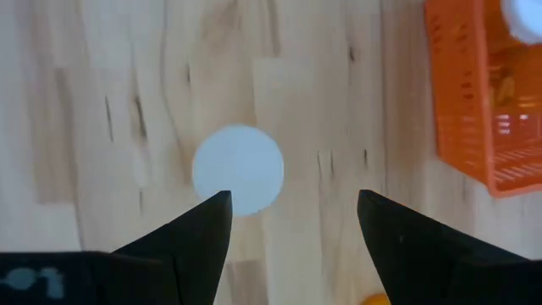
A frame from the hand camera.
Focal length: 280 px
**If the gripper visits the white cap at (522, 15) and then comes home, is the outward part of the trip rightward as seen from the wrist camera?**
yes

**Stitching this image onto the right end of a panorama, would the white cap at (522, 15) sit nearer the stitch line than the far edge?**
no

